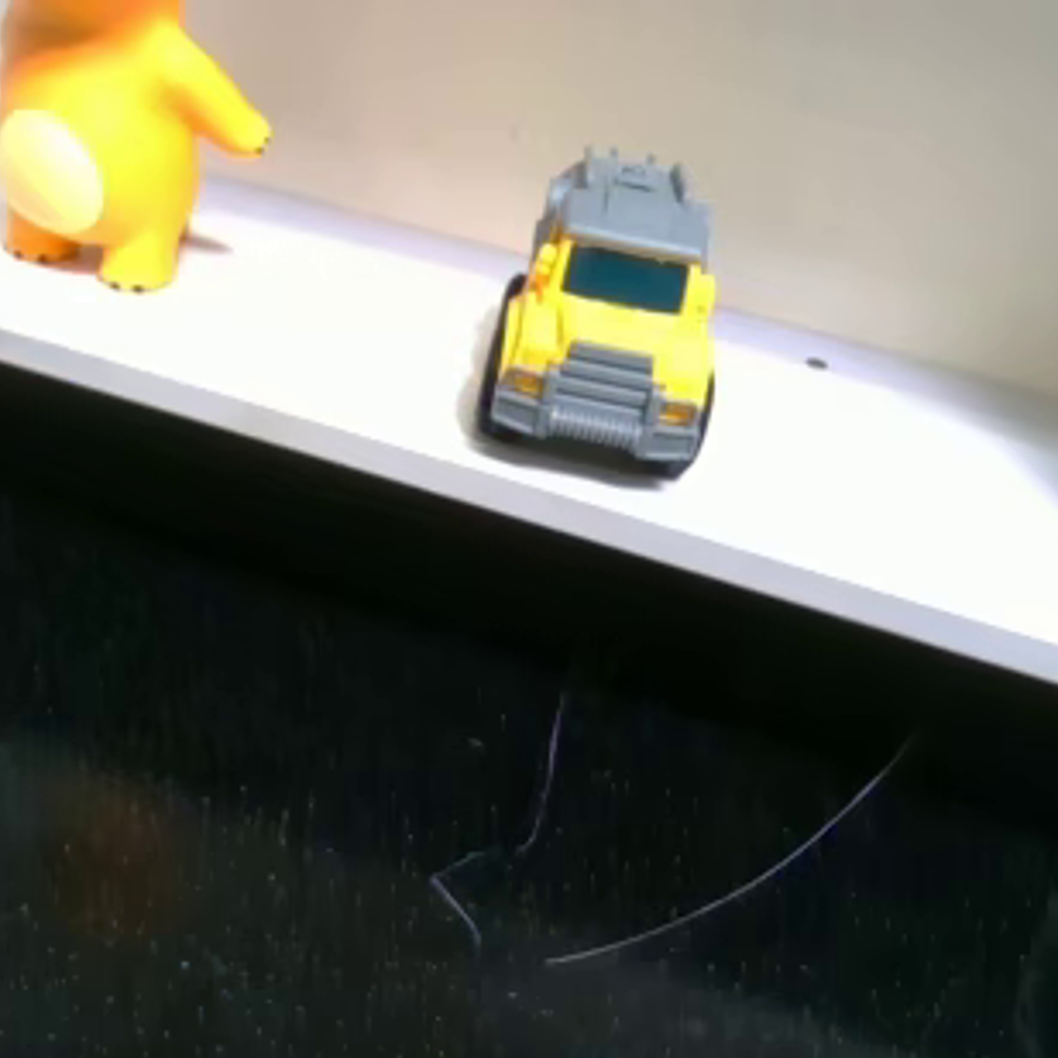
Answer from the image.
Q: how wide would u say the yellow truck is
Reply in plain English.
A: The true width of the yellow truck is 6 centimeters.
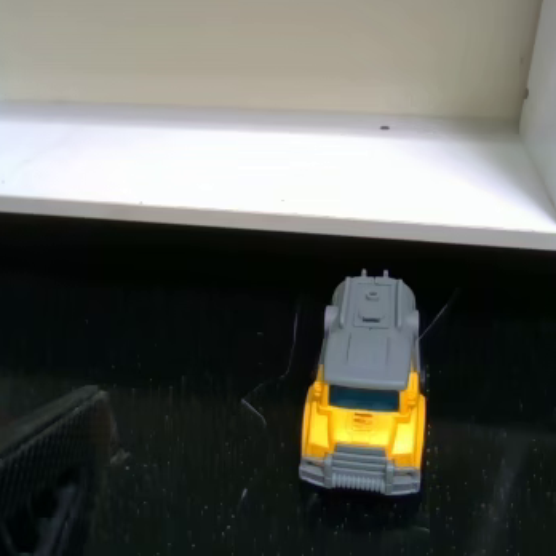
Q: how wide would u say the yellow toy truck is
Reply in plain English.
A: The true width of the yellow toy truck is 5 centimeters.
